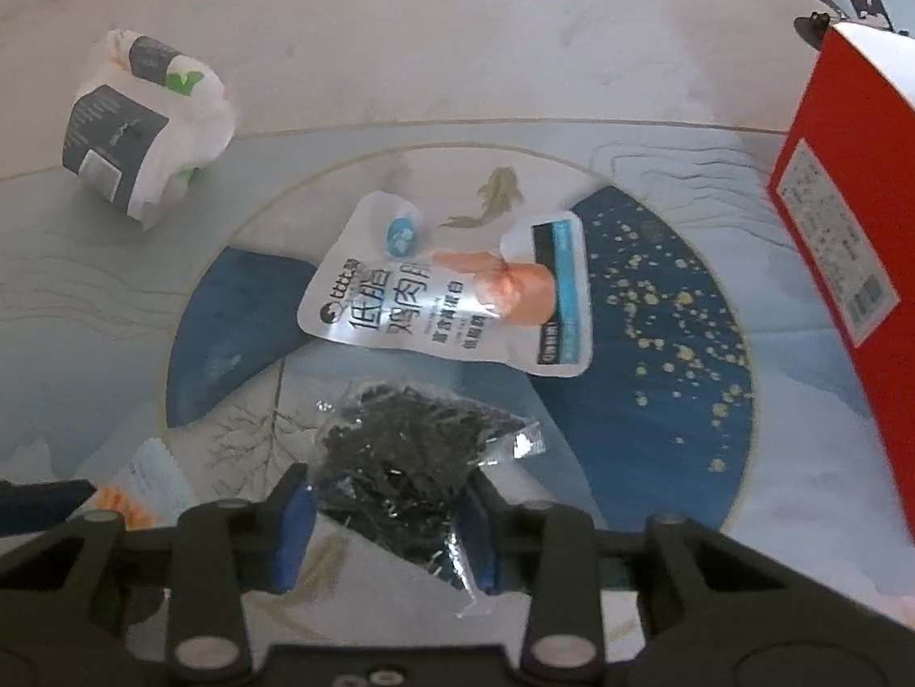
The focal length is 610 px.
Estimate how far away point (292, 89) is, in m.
0.34
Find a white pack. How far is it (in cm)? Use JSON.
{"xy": [516, 304], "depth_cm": 23.2}
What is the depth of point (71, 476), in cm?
21.7
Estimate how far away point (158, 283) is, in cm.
26.8
